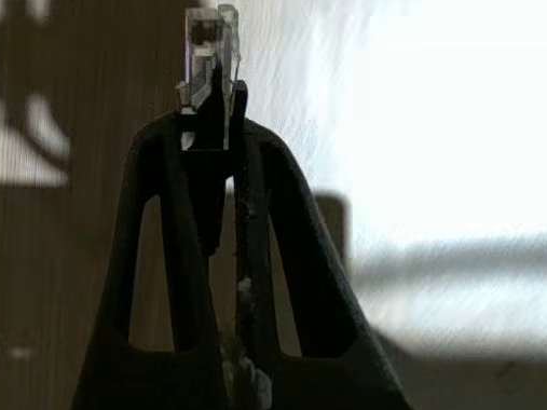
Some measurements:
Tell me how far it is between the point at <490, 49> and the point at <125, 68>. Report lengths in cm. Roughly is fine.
~11 centimeters
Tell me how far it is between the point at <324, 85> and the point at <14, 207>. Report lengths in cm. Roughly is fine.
~11 centimeters
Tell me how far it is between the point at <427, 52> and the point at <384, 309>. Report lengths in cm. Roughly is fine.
~8 centimeters
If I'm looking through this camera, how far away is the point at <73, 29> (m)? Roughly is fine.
~0.22 meters
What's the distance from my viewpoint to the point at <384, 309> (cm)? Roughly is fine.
~22 centimeters
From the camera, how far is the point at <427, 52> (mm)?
~217 millimeters
